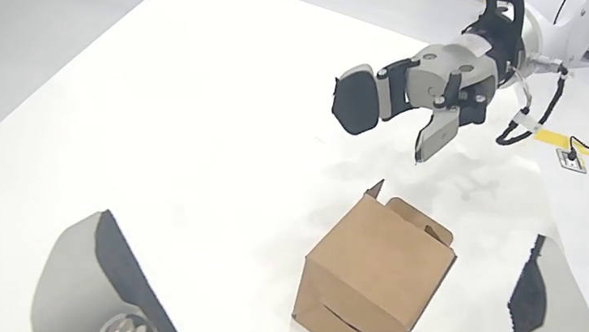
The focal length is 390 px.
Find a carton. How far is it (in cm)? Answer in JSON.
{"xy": [371, 291], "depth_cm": 23.8}
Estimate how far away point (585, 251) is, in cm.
134.7
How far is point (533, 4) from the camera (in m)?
0.35
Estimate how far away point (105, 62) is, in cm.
43.8
